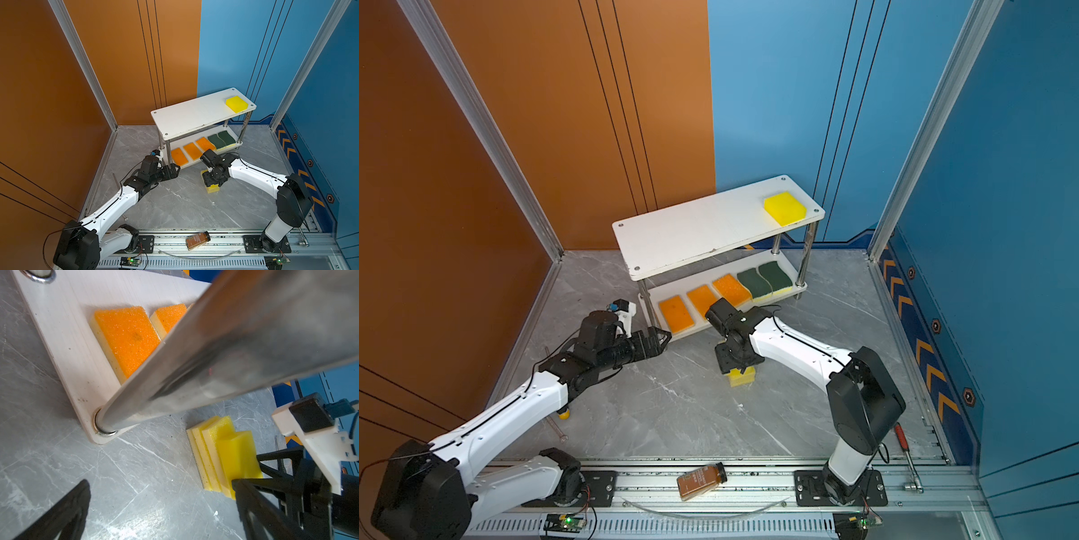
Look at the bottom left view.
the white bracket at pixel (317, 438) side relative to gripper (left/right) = Right.
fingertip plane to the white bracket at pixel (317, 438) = 7.1cm.
